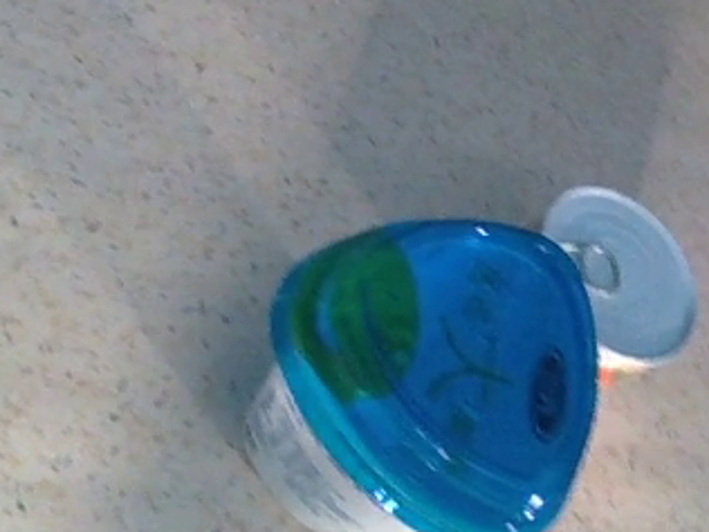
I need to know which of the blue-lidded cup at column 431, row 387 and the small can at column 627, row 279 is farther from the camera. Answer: The small can is more distant.
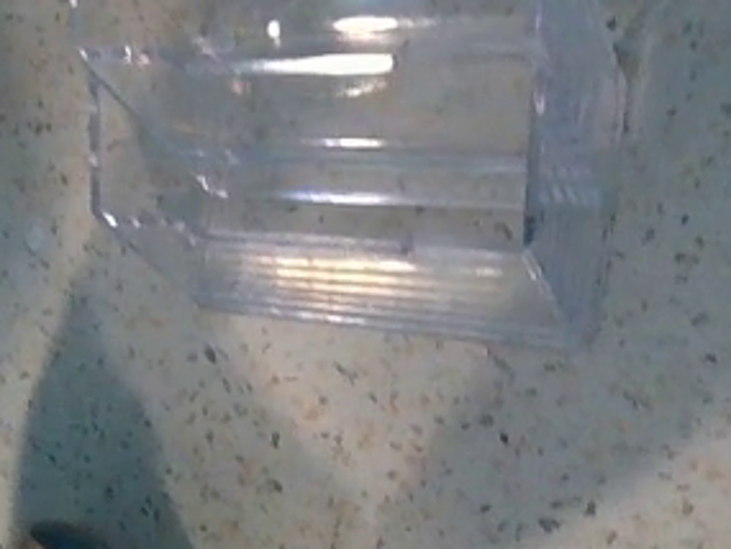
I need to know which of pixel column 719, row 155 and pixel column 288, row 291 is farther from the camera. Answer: Pixel column 288, row 291 is more distant.
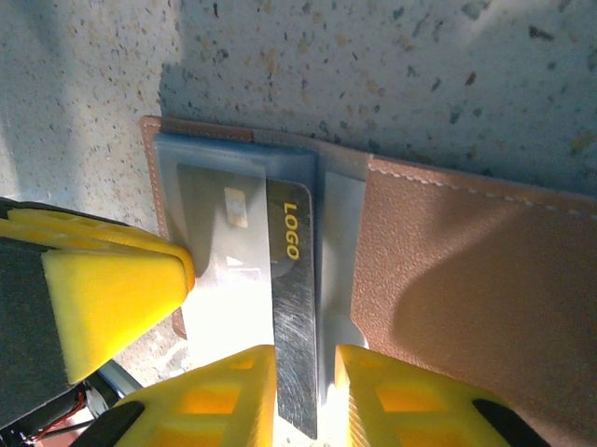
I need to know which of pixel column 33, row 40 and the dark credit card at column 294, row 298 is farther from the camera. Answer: Pixel column 33, row 40 is more distant.
